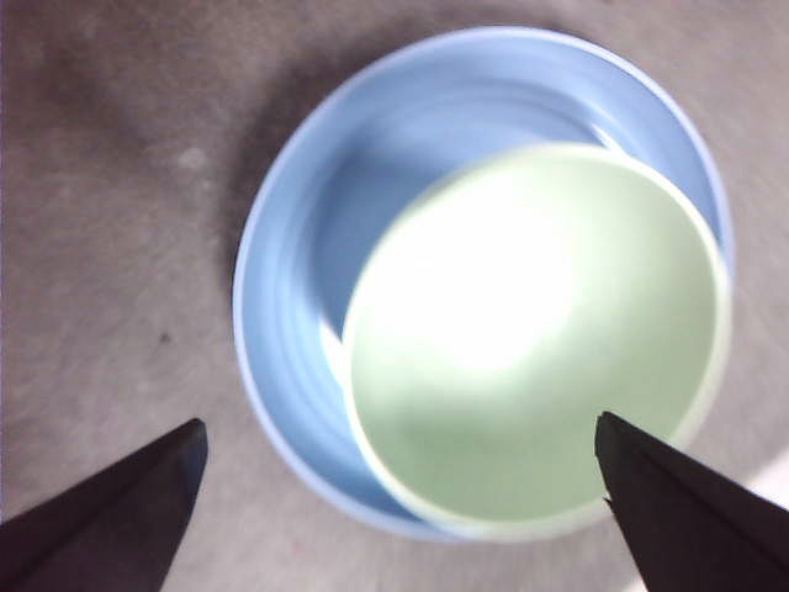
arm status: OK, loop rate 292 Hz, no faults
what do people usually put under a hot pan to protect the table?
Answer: A trivet
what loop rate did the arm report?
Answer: The arm reported a loop rate of 292 Hz.
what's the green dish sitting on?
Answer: It's resting in the blue round dish.
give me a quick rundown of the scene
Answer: Looking down, there's a pale green round dish sitting in a blue one on a mottled grey-brown surface. Two dark gripper fingers come in from the bottom corners. The image is a bit blurry, with a bright glare on the green dish.
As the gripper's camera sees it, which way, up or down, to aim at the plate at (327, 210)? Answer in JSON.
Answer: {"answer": "up"}
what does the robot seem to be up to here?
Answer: It looks like it's stacking or unstacking round dishes, though one still frame doesn't show which.
